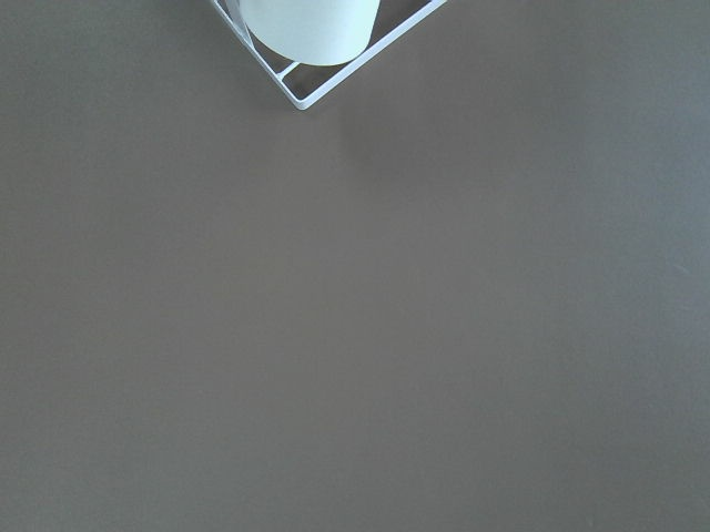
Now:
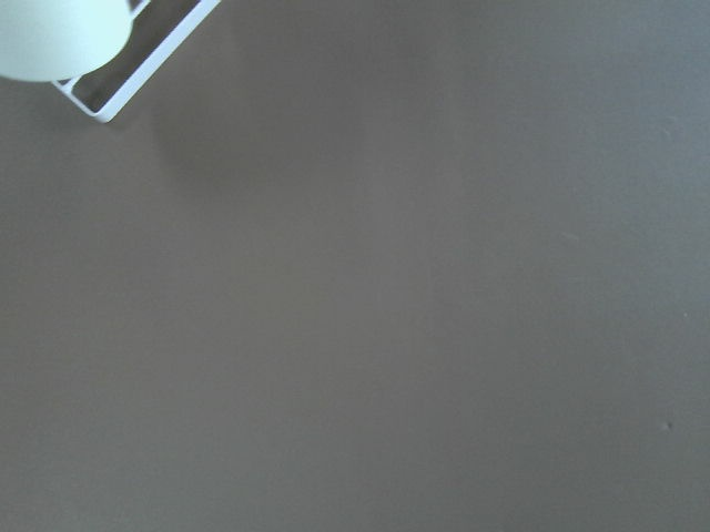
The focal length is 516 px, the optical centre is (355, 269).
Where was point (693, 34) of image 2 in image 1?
out of view
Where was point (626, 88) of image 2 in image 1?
out of view
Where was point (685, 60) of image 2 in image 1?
out of view
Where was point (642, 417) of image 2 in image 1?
out of view
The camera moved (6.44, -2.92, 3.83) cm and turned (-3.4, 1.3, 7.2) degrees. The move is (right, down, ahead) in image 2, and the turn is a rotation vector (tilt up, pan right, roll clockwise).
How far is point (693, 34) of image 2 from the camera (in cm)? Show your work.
In image 1: out of view, so can't triangulate
Estimated depth ≈ 29.8 cm
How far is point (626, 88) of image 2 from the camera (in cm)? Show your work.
In image 1: out of view, so can't triangulate
Estimated depth ≈ 29.4 cm
